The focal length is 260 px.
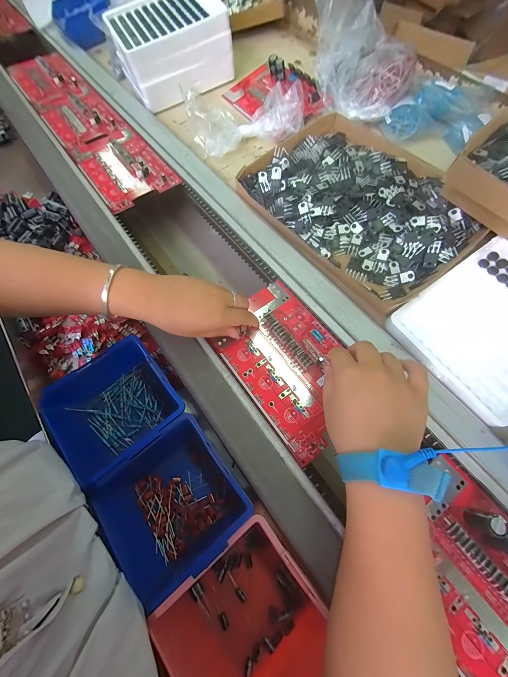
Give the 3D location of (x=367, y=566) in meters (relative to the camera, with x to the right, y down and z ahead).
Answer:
(0.082, 0.165, 0.191)

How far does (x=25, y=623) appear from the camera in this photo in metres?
0.162

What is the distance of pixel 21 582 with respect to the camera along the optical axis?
0.559 ft

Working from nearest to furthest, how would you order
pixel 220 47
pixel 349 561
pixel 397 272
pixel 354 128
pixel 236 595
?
pixel 349 561 < pixel 236 595 < pixel 397 272 < pixel 354 128 < pixel 220 47

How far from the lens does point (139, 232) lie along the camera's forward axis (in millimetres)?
578

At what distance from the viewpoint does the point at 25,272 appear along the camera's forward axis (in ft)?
0.814

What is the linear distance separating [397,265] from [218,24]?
54.2 centimetres

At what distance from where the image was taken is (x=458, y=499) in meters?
0.256

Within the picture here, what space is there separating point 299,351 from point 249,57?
0.729 metres

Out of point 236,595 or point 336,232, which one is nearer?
point 236,595

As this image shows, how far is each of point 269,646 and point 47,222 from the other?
0.654m

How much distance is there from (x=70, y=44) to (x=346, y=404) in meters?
1.127

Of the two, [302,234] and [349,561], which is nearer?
[349,561]

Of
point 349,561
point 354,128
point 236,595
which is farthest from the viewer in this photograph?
point 354,128

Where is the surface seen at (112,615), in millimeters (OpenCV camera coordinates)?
(-104, 204, 194)

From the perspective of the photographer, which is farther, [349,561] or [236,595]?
[236,595]

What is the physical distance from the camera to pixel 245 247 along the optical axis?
15.53 inches

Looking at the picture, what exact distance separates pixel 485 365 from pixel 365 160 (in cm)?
32.3

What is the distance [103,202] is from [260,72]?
420mm

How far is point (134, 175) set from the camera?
0.469 meters

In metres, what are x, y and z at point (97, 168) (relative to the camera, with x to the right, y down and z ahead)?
(-0.283, -0.307, 0.476)

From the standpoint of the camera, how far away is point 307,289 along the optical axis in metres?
0.346

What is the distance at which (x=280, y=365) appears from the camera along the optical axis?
315 mm
